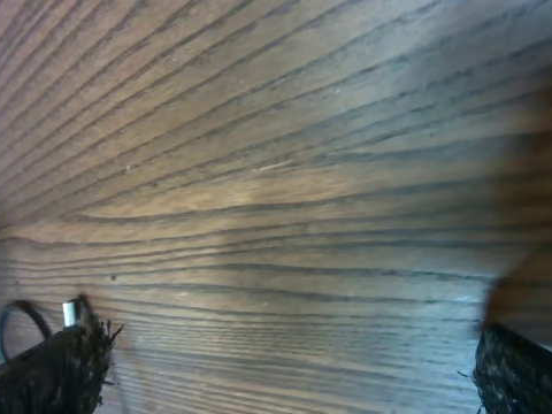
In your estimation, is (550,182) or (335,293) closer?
(550,182)

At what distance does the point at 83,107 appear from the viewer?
0.507 ft

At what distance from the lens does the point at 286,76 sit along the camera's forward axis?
0.106 meters

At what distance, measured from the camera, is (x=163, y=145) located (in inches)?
5.45

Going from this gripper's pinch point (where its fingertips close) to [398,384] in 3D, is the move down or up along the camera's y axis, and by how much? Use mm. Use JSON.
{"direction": "down", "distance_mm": 24}

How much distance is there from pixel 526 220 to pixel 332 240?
0.052m

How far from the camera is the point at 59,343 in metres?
0.079

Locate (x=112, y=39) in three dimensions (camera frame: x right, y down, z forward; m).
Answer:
(-0.058, -0.060, 0.135)

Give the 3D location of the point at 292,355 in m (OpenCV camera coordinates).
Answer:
(0.006, 0.056, 0.139)

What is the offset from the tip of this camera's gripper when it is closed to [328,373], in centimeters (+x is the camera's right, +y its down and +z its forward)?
(1.3, 2.5, 3.8)

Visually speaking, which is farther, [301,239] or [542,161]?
[301,239]

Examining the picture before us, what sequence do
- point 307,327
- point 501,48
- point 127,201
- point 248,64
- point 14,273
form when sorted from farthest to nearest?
1. point 14,273
2. point 127,201
3. point 307,327
4. point 248,64
5. point 501,48

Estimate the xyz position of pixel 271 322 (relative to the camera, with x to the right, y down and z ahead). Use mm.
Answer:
(-1, 43, 139)

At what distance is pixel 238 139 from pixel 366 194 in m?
0.045

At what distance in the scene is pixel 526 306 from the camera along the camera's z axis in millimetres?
92

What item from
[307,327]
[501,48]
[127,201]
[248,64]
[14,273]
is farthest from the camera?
[14,273]

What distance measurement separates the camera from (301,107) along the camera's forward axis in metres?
0.106

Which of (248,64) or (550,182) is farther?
(248,64)

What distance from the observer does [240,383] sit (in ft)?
0.523

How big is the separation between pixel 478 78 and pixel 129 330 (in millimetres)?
186

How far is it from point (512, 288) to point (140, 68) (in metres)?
0.135

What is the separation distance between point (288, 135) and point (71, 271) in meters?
0.152

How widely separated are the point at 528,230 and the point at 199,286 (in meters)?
0.117

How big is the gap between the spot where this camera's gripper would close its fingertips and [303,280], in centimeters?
3.3

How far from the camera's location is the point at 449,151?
0.295 feet

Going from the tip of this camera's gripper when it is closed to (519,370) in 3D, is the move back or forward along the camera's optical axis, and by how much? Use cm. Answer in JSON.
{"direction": "back", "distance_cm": 1.9}

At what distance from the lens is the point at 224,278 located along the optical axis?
144 millimetres
